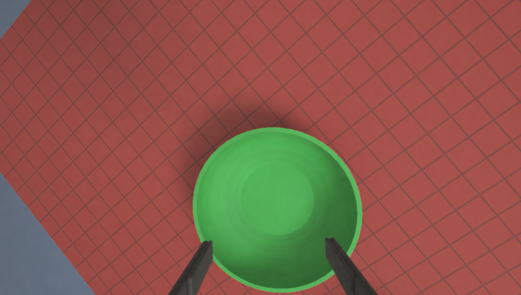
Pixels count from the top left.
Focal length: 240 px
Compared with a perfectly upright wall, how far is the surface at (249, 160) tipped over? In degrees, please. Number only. 63
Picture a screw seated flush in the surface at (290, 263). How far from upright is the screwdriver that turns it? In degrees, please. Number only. 42
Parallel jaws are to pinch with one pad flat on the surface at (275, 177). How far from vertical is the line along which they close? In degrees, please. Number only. 0
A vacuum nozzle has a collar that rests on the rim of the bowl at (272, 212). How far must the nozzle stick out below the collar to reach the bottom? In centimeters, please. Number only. 3
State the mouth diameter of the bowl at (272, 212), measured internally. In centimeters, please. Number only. 13
